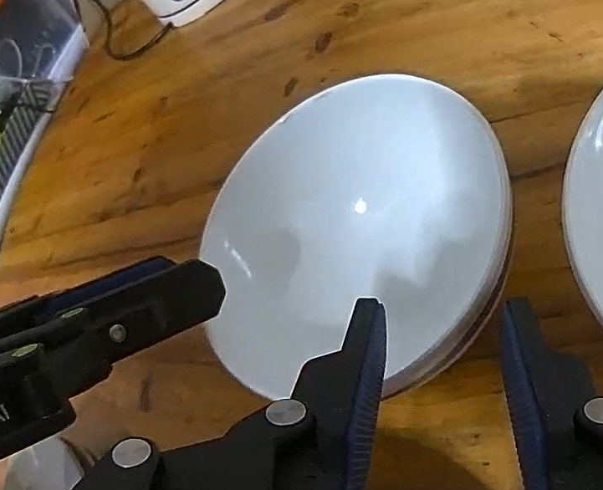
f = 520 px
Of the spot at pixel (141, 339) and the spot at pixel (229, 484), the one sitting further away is the spot at pixel (141, 339).
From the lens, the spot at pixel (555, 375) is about 3.3 inches away.
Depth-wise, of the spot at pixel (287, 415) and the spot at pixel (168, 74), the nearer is the spot at pixel (287, 415).
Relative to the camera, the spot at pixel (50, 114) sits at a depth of 25.7 inches.
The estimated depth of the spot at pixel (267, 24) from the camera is 14.1 inches.
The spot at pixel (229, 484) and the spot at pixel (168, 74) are 15.9 inches apart.
